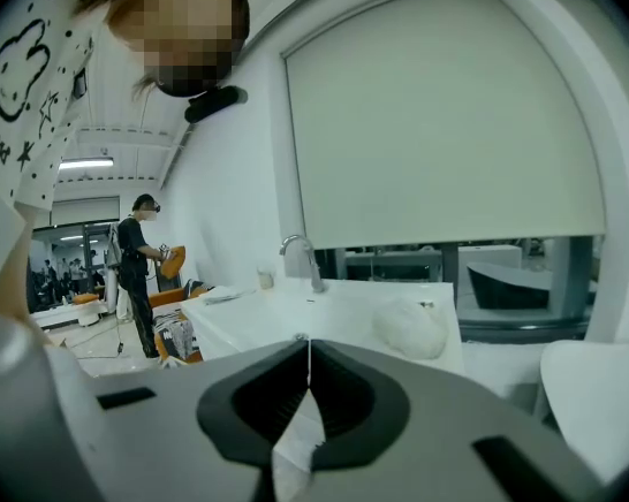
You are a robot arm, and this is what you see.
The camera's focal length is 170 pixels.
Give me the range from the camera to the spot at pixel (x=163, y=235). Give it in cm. Its depth is about 320.4 cm.
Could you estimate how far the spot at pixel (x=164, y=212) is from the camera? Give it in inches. Roughly 123.7 in.
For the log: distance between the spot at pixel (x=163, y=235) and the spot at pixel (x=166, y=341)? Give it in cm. 358.5 cm
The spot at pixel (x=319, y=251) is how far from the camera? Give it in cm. Its depth is about 116.0 cm.
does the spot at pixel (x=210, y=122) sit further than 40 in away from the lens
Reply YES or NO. YES
